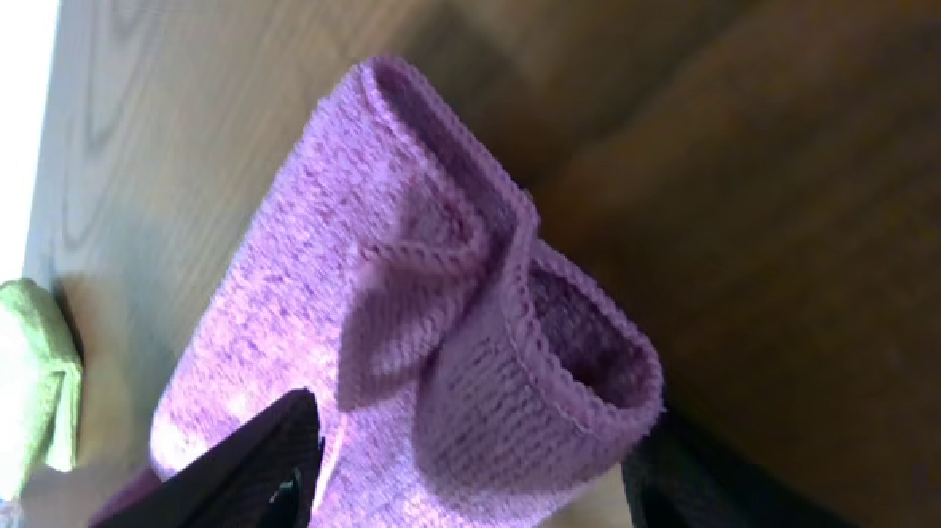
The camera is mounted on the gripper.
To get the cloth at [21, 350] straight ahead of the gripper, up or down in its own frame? The gripper should go down.
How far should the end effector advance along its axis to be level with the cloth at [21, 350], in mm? I'd say 240 mm.
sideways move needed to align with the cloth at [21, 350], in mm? Roughly 334 mm left for the cloth at [21, 350].
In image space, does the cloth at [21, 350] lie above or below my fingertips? The cloth at [21, 350] appears above the fingertips in the image.
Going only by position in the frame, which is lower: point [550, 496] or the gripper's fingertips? Point [550, 496] is lower in the frame.
